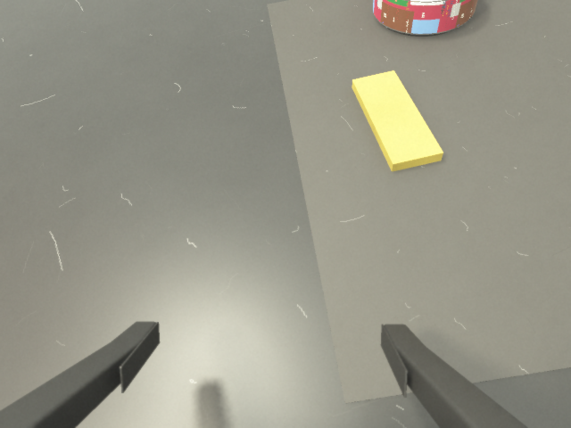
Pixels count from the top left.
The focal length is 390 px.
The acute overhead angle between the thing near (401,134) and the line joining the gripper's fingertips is 78°.
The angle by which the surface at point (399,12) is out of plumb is 0°.
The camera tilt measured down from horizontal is 55°.
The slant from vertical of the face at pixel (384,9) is 0°.
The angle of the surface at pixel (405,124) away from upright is 90°.
